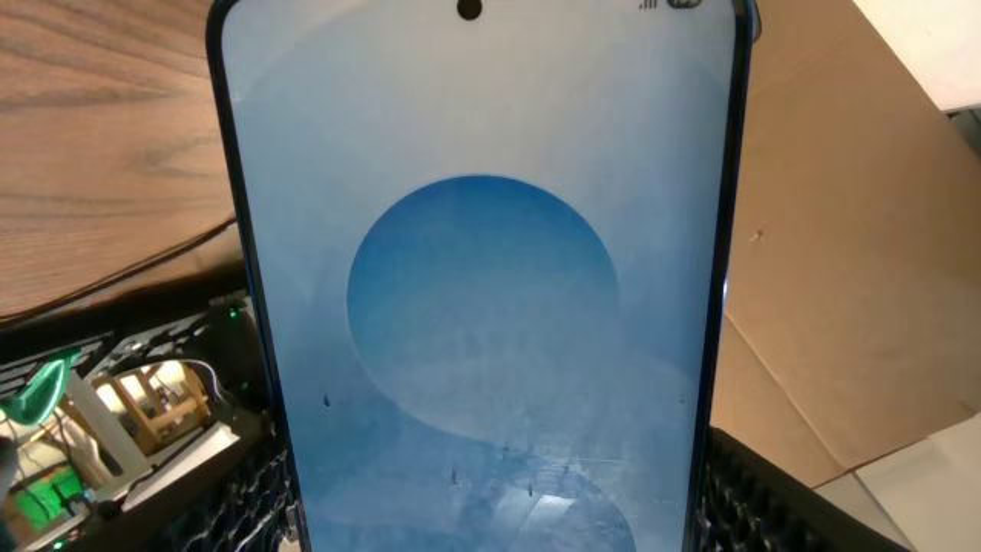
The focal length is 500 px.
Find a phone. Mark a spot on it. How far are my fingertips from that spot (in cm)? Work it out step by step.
Where the fingertips would meet: pixel (489, 452), depth ~ 9.5 cm
Phone: pixel (482, 146), depth ~ 7.2 cm
Forward = object depth - fingertip depth = 7.2 - 9.5 = -2.3 cm
Right of the fingertips ~ -0.1 cm
Down from the fingertips ~ -5.2 cm
Straight-line distance = sqrt(forward**2 + right**2 + down**2) = sqrt((-2.3)**2 + (-0.1)**2 + (-5.2)**2) = 5.7 cm
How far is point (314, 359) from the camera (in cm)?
8.2
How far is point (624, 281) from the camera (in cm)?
7.6
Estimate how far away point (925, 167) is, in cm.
73.1
